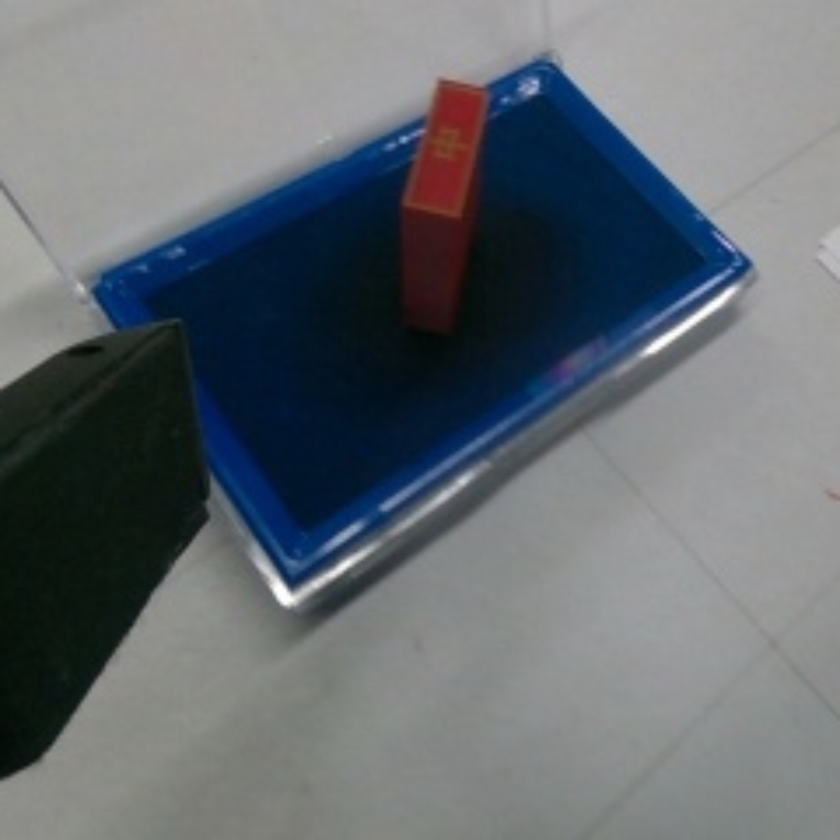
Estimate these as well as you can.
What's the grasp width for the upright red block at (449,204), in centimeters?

1.3 centimeters

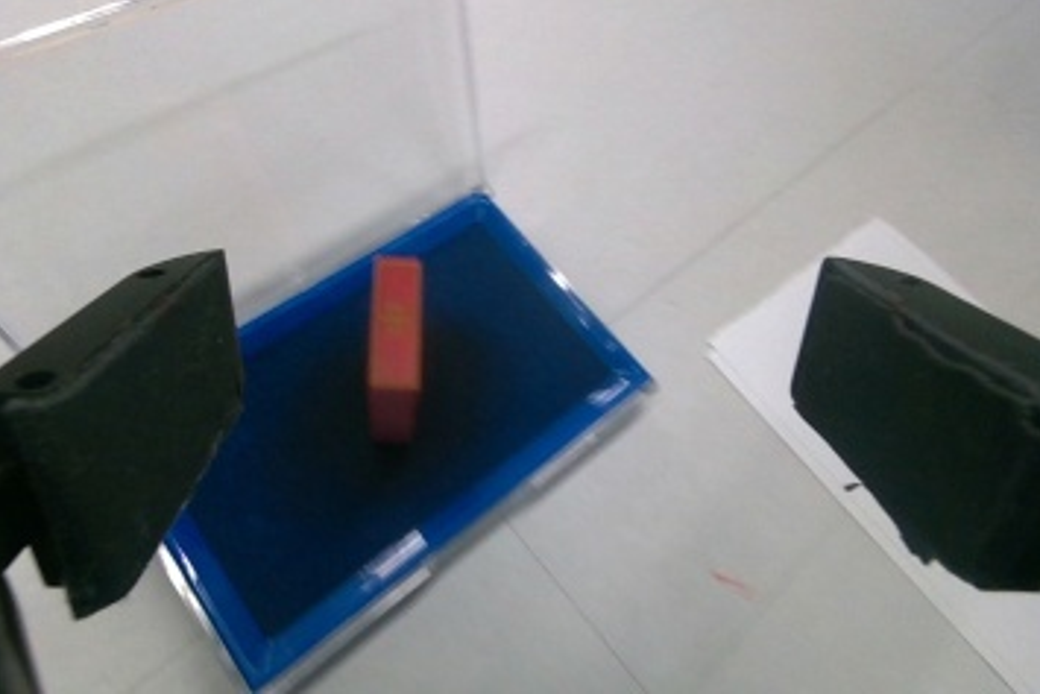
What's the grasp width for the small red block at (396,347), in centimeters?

1.3 centimeters

